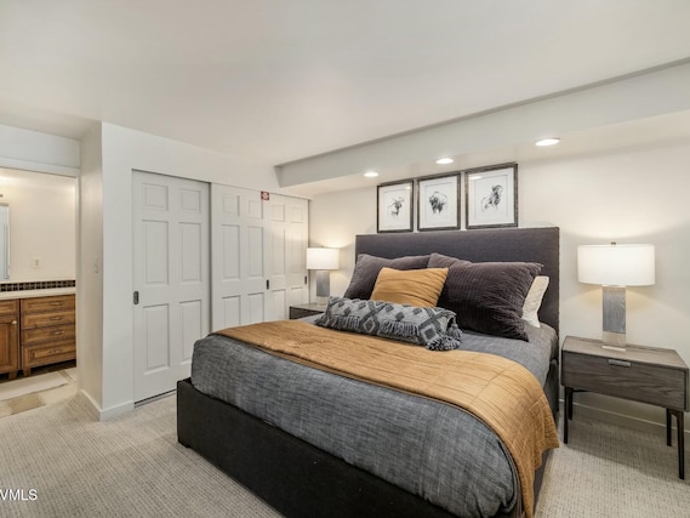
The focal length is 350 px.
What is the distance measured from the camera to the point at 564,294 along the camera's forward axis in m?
2.75

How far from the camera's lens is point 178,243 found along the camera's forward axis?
3.18 metres

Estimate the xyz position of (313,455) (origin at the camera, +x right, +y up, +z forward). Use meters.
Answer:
(-0.13, -0.84, 1.47)

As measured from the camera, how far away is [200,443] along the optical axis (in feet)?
6.84

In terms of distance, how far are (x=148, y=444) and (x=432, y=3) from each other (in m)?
2.96

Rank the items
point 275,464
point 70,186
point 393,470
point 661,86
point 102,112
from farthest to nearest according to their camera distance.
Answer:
point 70,186
point 102,112
point 661,86
point 275,464
point 393,470

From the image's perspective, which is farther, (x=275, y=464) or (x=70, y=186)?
(x=70, y=186)

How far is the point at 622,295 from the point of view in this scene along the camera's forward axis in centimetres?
236

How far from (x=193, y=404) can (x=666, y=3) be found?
3.06m

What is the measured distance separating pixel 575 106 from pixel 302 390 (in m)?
2.41

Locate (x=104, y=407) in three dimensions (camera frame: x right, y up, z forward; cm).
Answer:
(-186, -114, 264)

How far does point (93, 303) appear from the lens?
2793mm

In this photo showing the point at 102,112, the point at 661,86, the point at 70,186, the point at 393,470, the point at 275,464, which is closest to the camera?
the point at 393,470

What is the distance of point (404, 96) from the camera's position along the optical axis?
2.27 m

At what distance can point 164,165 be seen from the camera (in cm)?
301

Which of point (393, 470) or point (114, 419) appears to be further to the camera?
point (114, 419)

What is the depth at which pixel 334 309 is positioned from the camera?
248 centimetres

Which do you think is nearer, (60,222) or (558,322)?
(558,322)

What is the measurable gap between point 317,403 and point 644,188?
266cm

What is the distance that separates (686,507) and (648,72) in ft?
7.60

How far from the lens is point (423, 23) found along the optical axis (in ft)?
5.10

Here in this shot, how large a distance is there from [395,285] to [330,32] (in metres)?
1.65

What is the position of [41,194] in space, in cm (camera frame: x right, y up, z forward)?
(-360, 76, 404)
